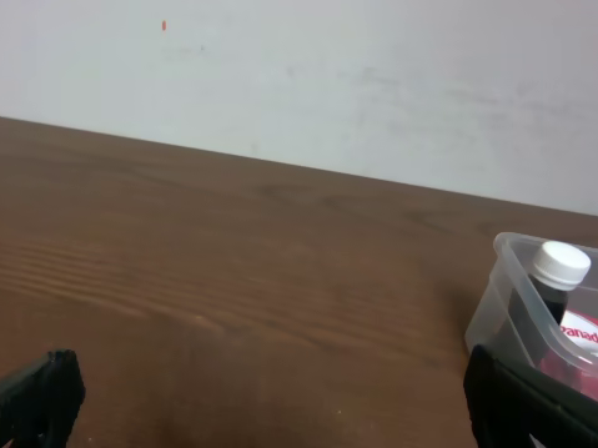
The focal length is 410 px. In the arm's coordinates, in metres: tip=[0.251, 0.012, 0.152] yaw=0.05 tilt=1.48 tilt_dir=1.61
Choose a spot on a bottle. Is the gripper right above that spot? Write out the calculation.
Bottle: at (557, 275)
Going straight down, the gripper lands: below the image
Error right in the image ≈ 0.201 m
Error up in the image ≈ 0.144 m
Image right, in the arm's axes = (cos(yaw), sin(yaw)) = (cos(0.05), sin(0.05)) = (0.999, 0.050)
Image up, in the arm's axes = (-sin(yaw), cos(yaw)) = (-0.050, 0.999)
Move = error right · image right + error up · image up = 0.201 · (0.999, 0.050) + 0.144 · (-0.050, 0.999) = (0.194, 0.154) m
Target = tip + move = (0.251, 0.012) + (0.194, 0.154) = (0.445, 0.166) m
Distance to move = √(0.194² + 0.154²) = 0.248 m
Lined up (within 0.02 m)? 0.248 ≥ 0.02, so no
